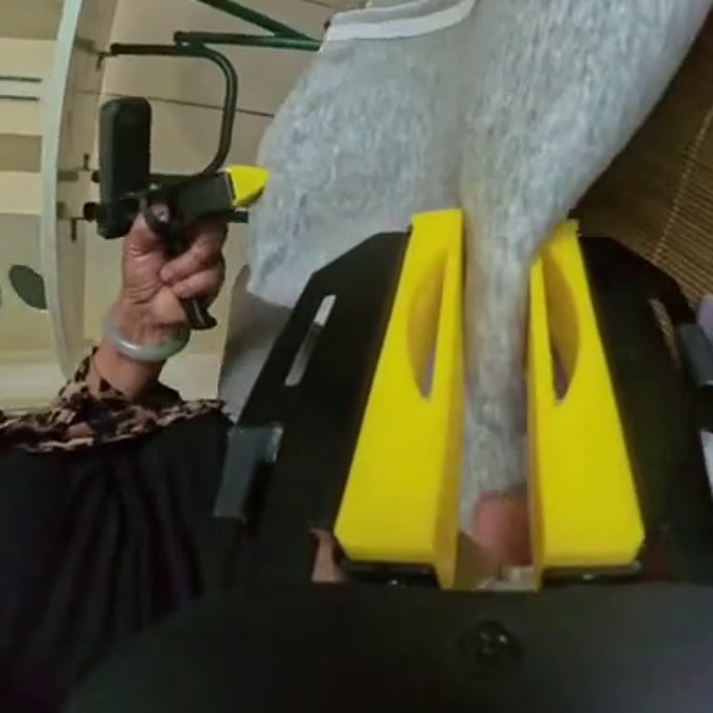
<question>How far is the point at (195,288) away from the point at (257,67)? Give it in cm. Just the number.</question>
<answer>150.1</answer>
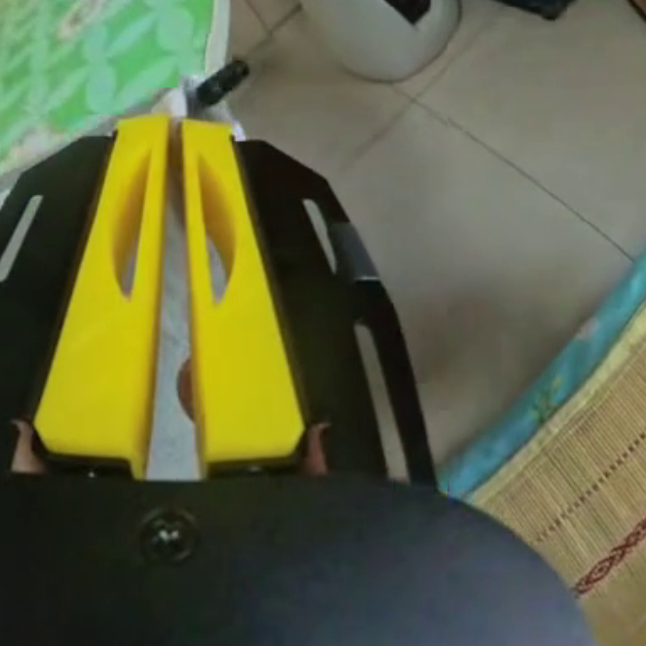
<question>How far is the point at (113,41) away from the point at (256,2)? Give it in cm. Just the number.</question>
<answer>116.7</answer>
